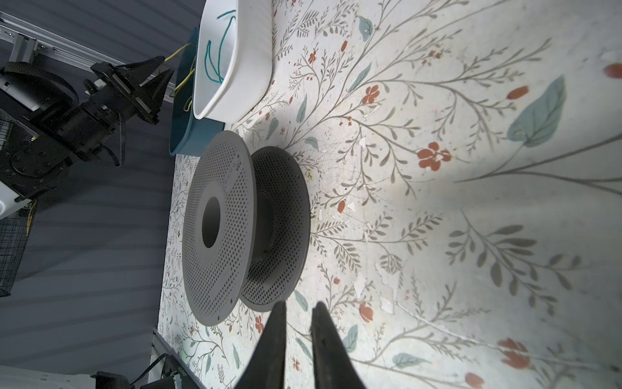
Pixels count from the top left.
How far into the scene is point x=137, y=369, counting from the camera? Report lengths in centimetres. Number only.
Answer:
60.9
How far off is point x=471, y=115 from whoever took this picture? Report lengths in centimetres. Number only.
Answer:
13.2
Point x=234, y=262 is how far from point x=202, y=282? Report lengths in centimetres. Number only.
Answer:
7.5
